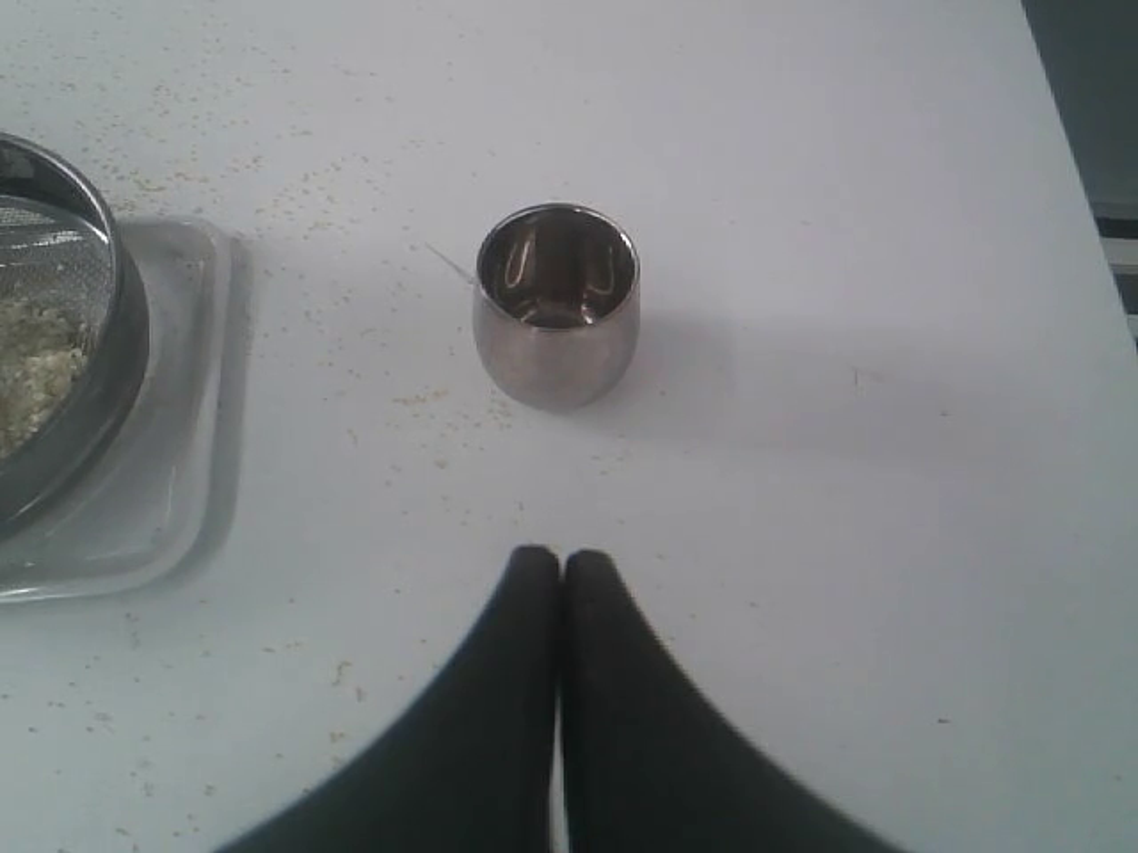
### How wide is the small steel cup at pixel <559, 265> where the fingers would close on it (centimetres)? Return JSON.
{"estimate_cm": 6.7}

